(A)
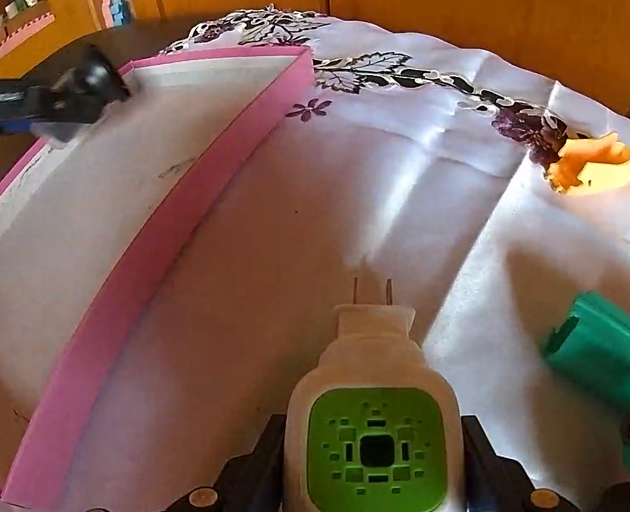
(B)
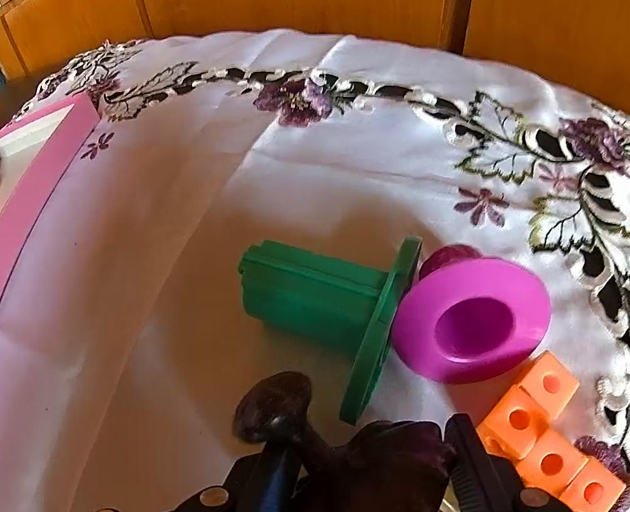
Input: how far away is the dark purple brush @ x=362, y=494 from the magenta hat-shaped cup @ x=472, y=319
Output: Around 8 cm, point to point.
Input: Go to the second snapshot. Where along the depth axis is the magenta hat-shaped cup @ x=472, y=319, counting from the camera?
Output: The magenta hat-shaped cup @ x=472, y=319 sits about 13 cm away.
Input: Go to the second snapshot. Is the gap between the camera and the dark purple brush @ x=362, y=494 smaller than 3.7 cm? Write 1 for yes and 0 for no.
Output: 0
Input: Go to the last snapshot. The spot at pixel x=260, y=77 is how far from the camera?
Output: The camera is 27 cm from the spot at pixel x=260, y=77.
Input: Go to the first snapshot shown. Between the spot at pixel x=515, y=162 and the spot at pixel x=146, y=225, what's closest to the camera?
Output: The spot at pixel x=146, y=225 is closer.
